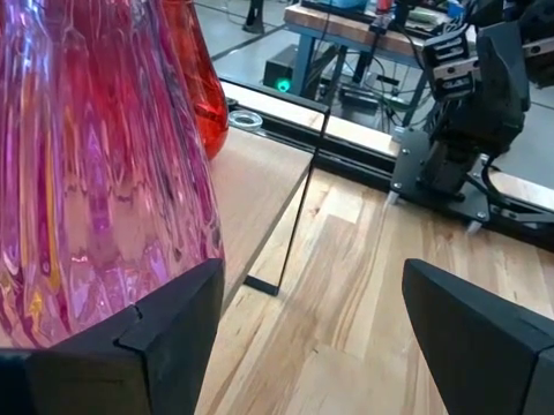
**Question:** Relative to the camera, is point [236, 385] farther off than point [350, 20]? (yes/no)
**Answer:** No.

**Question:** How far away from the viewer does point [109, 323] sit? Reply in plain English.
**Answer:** Estimated at 6.7 cm.

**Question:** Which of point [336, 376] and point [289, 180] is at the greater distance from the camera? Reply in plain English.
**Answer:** Point [336, 376] lies farther out.

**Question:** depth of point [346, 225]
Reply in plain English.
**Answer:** Approximately 43.7 cm.

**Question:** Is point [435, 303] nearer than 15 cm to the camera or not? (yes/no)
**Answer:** Yes.

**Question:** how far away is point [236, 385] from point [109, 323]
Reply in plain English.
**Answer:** About 22.8 cm, straight-line.

